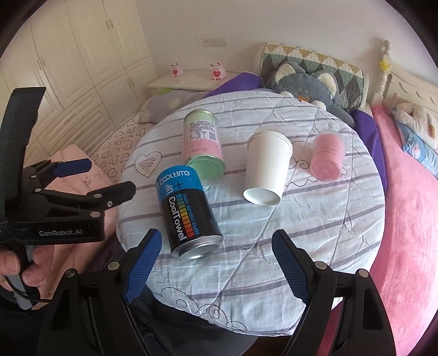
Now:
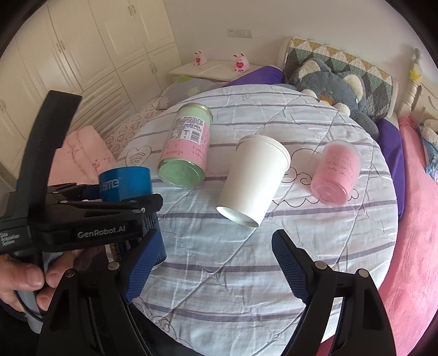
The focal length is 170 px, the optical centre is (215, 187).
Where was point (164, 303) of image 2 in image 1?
[211, 288]
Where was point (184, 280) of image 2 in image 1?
[225, 262]
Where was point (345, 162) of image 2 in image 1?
[334, 146]
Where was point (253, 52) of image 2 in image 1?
[228, 60]
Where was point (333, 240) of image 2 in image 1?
[336, 206]
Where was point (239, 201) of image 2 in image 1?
[264, 182]
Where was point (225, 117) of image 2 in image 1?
[225, 121]
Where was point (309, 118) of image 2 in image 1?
[296, 116]
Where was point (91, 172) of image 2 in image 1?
[83, 189]
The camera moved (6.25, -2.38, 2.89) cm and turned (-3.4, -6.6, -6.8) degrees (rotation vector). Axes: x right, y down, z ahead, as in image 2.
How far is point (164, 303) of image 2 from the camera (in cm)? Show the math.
Same point in image 1: (211, 288)
Lens distortion: too large to triangulate
Depth by eye ~ 16.1 cm
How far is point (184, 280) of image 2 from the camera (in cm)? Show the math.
Same point in image 1: (225, 262)
Lens distortion: too large to triangulate
Depth by eye ~ 17.4 cm
